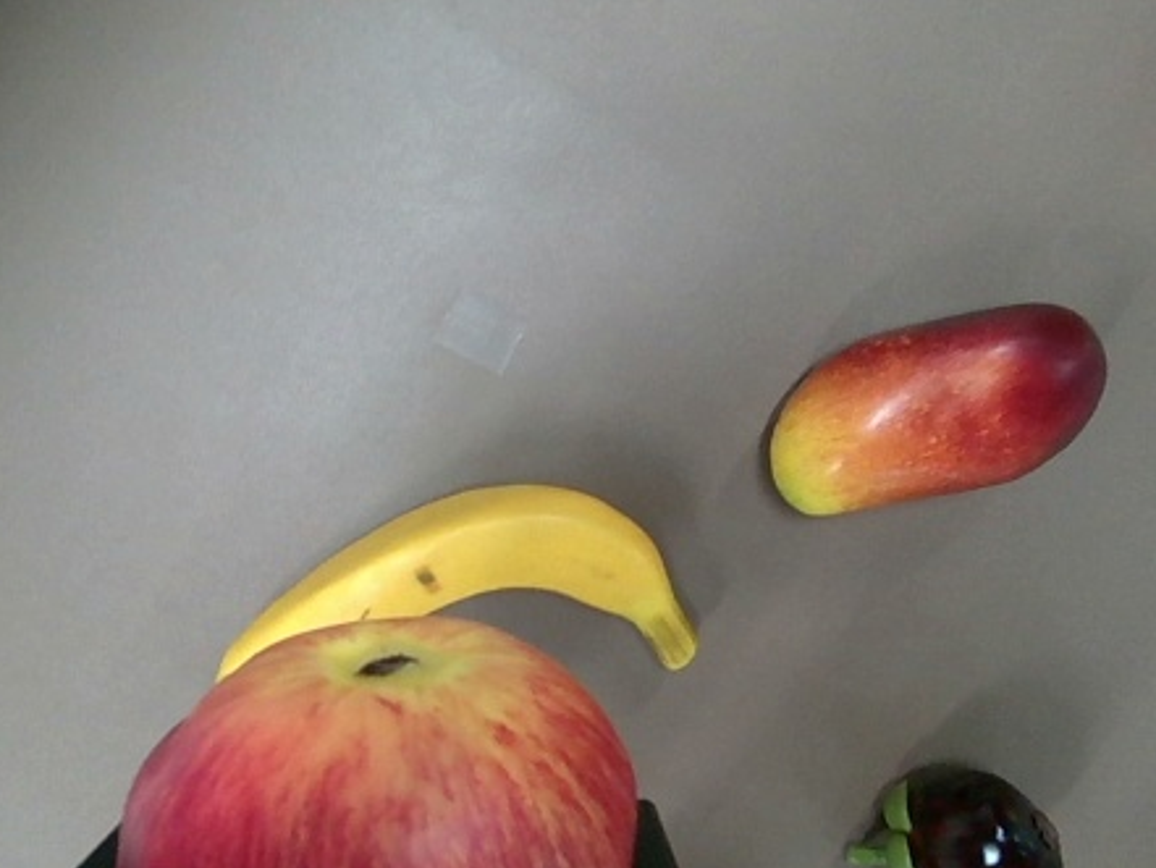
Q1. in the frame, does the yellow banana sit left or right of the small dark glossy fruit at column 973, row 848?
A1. left

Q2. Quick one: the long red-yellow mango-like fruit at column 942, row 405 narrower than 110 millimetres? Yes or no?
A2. yes

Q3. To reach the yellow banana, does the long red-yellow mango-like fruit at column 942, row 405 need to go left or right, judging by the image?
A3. left

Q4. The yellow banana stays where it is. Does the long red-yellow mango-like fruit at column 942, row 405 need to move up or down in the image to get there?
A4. down

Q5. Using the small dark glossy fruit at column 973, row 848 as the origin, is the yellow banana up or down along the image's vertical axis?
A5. up

